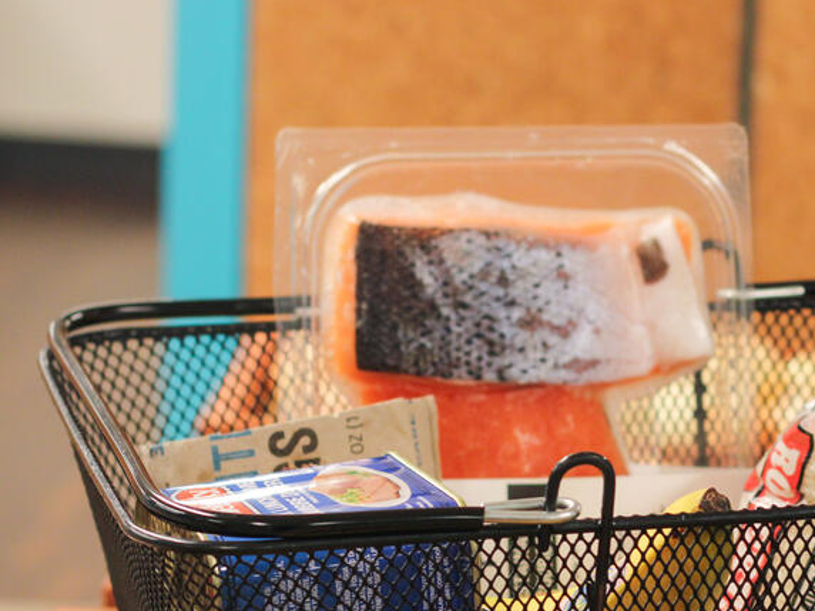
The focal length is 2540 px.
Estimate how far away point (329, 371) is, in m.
1.063
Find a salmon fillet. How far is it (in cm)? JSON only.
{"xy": [512, 318], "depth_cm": 104.7}
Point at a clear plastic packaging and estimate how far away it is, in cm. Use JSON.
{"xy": [523, 286], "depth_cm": 104.7}
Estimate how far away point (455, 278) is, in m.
1.042
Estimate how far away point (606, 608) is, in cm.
86.3
